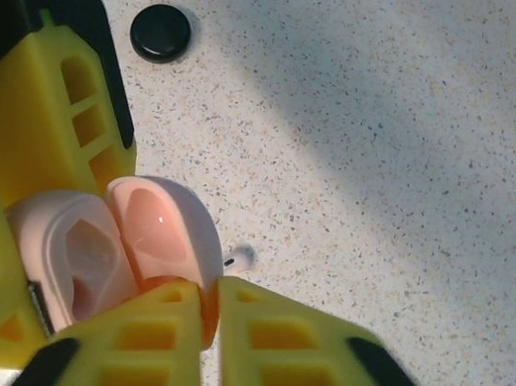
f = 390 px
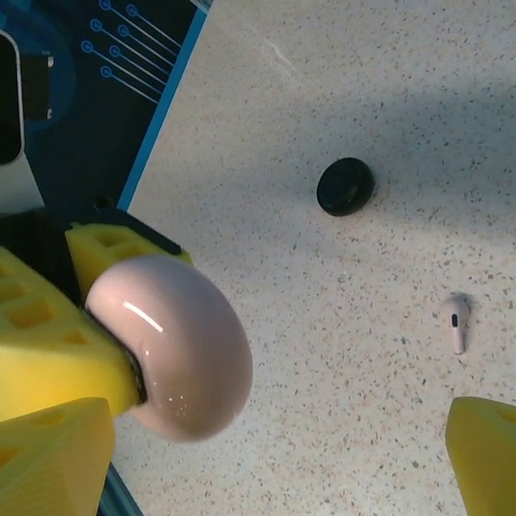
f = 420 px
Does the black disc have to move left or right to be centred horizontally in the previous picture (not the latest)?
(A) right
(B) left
A
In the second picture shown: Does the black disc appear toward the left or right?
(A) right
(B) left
A
